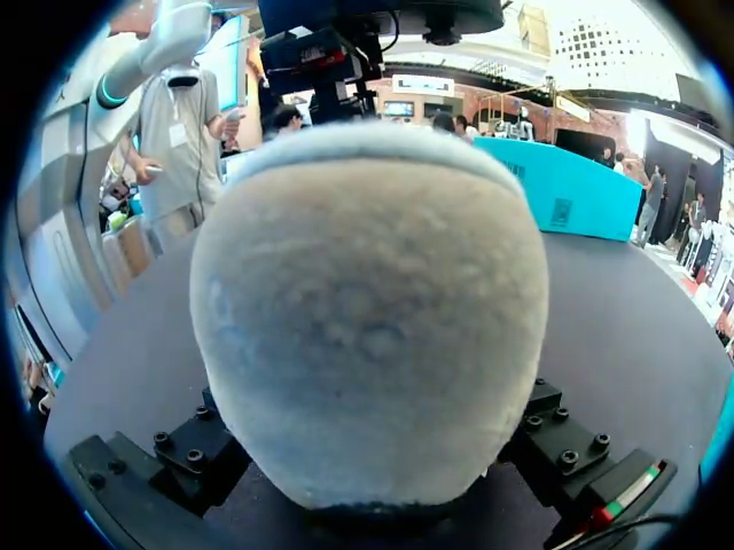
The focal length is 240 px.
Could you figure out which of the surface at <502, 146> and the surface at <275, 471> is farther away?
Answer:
surface at <502, 146>
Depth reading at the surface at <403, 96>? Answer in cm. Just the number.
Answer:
429.9
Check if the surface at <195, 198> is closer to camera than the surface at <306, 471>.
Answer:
no
